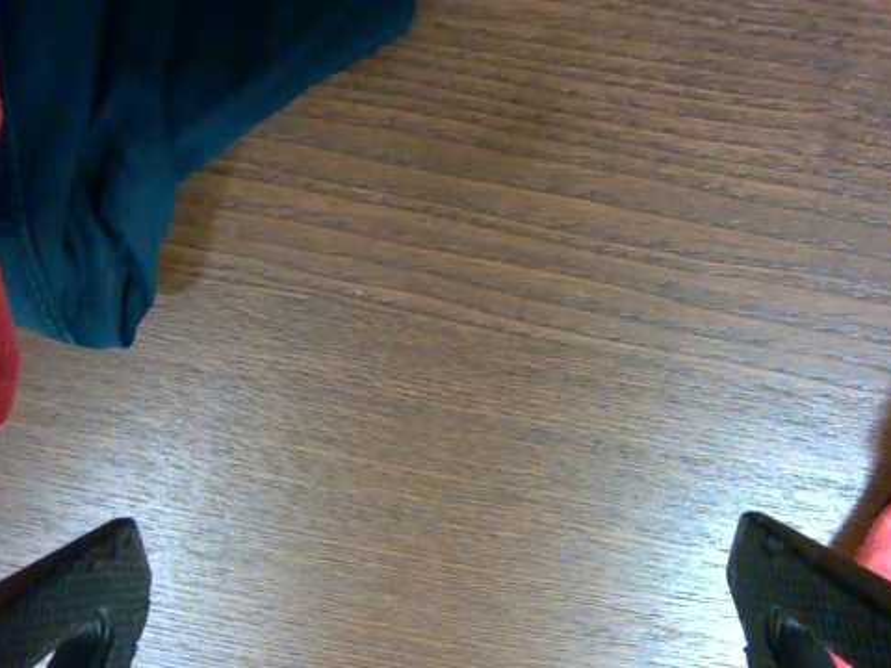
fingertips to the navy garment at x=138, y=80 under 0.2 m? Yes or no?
yes
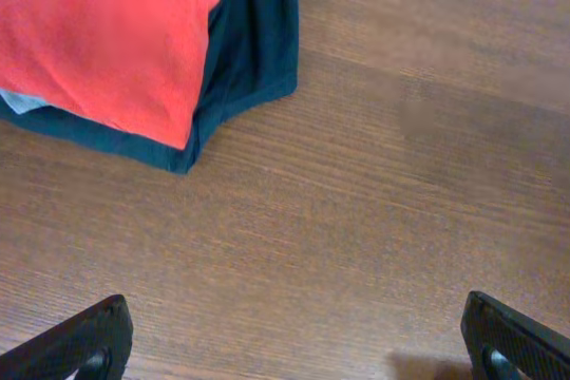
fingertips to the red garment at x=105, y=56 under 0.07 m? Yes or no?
no
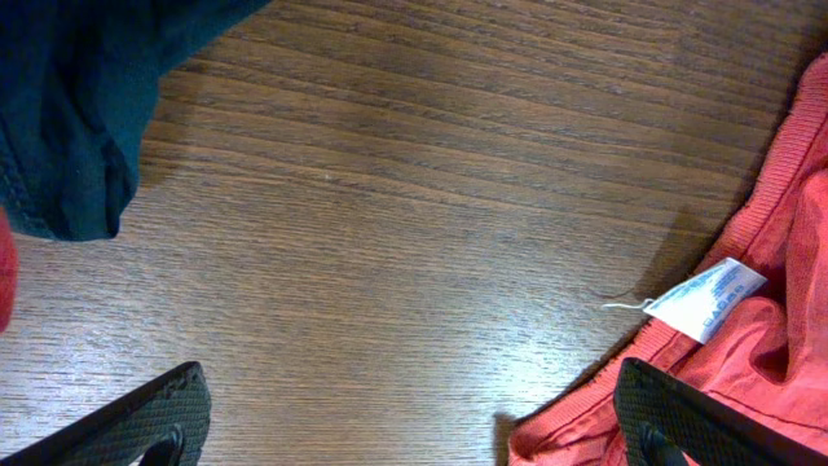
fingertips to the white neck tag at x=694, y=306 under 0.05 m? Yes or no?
no
